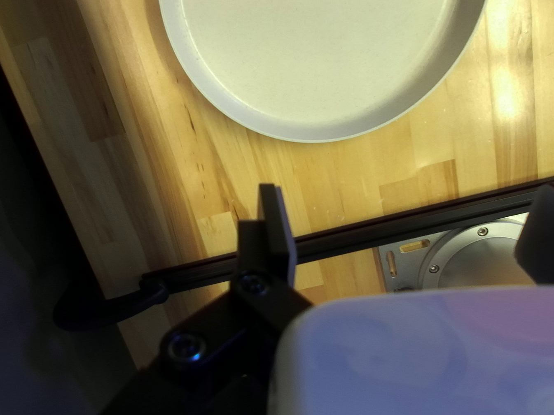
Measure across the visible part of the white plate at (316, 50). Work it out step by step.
Real size ≈ 22.4 cm
Edges: (177, 56), (459, 56)
Size in pixels = 459 - 177 = 282 px
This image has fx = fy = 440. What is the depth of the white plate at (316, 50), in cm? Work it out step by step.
Depth = focal length · real size / size in pixels = 440 · 22.4 / 282 = 35.0 cm
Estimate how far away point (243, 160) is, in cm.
40.1
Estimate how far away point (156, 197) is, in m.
0.42
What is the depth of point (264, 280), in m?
0.10
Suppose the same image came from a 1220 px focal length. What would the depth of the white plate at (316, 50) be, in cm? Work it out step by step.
Depth = focal length · real size / size in pixels = 1220 · 22.4 / 282 = 96.9 cm
